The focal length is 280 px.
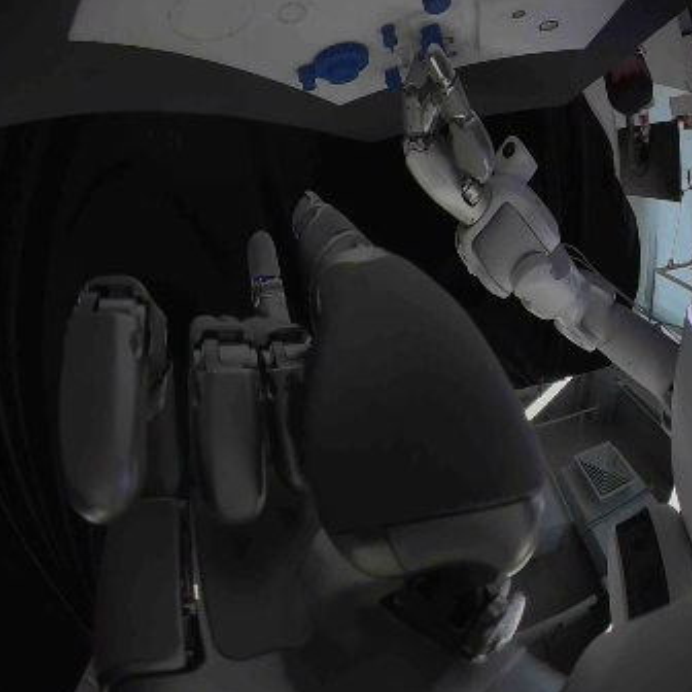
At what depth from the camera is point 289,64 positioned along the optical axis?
222mm

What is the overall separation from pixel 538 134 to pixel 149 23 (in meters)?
1.368

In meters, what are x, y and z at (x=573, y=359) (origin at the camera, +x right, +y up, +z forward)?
(1.157, -0.100, 1.154)

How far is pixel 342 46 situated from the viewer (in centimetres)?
20.5

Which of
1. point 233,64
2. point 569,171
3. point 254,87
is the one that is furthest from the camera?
point 569,171

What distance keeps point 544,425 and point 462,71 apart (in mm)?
2626

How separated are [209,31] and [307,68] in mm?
126

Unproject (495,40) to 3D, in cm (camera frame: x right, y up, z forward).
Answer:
(17.6, 26.4, 20.4)

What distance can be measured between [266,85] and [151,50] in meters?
0.162

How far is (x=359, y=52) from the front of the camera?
0.213 meters

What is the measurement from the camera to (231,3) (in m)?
0.115

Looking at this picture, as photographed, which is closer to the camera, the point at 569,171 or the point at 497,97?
the point at 497,97

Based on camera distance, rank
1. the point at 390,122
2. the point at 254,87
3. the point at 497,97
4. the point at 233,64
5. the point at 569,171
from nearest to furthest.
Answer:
1. the point at 233,64
2. the point at 254,87
3. the point at 497,97
4. the point at 390,122
5. the point at 569,171

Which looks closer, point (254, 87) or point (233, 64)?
point (233, 64)

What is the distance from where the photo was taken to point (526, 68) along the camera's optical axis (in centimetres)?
28.9

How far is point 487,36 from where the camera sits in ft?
0.637

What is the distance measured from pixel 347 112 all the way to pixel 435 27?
0.297 m

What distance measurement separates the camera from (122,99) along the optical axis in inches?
6.70

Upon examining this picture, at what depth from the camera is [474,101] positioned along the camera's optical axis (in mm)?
461

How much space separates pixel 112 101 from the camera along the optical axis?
16.4 centimetres

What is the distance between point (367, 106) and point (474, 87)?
0.202 meters

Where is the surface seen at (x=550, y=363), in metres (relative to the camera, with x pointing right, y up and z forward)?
(1.006, -0.104, 1.166)

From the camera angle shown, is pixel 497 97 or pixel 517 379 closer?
pixel 497 97
